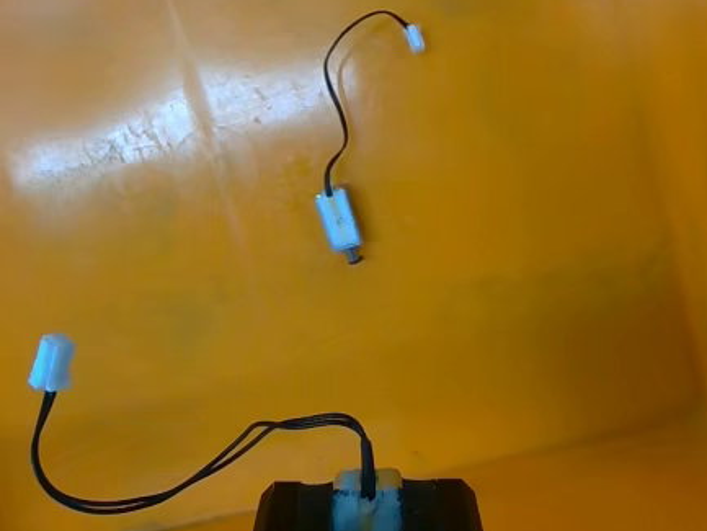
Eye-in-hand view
How far does the white plug lie from the point of view of this shot? Use centimetres. A rough figure will do. Just the number. -> 25
